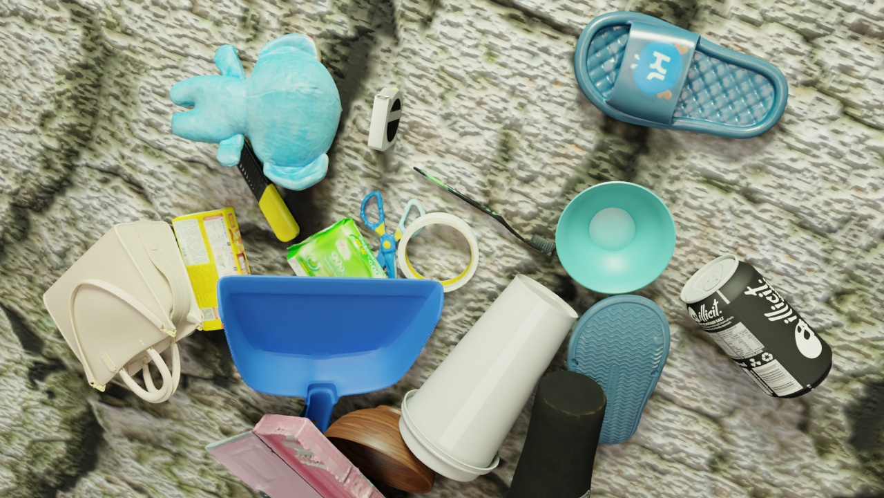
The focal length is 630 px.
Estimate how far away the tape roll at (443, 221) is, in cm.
73.8
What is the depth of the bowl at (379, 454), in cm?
78.8
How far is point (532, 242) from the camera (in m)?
0.716
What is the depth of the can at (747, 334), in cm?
66.4
